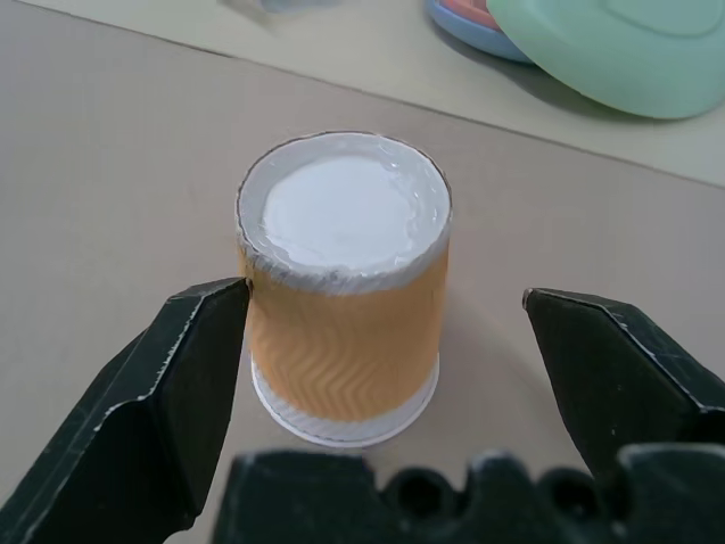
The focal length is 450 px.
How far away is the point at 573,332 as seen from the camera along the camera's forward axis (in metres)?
0.085

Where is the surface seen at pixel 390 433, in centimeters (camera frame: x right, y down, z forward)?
(0.9, 4.9, 13.6)

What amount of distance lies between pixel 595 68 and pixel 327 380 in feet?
0.847

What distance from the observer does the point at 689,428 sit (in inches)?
2.37

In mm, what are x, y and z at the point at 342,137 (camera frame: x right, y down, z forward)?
(-6, -38, 127)

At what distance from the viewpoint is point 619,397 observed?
72 millimetres

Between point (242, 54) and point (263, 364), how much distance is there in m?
0.257

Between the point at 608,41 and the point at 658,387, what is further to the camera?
the point at 608,41

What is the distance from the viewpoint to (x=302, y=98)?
0.913 ft

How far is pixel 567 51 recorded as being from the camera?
26.8cm

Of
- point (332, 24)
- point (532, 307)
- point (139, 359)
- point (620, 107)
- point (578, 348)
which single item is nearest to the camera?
point (139, 359)

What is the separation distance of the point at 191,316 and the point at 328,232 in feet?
0.133

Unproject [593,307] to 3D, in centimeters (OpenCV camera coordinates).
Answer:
(4.0, 0.6, 7.9)

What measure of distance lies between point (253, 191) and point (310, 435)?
75 mm

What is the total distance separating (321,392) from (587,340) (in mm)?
69

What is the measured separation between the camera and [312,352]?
0.377ft

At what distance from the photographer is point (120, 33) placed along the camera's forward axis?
317mm

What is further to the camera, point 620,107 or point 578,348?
point 620,107

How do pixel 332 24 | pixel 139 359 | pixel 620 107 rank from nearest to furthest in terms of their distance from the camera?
pixel 139 359, pixel 620 107, pixel 332 24

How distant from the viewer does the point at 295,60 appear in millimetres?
305

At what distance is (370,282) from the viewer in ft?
0.324

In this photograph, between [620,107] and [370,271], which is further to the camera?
[620,107]

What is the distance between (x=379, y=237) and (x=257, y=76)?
0.233m
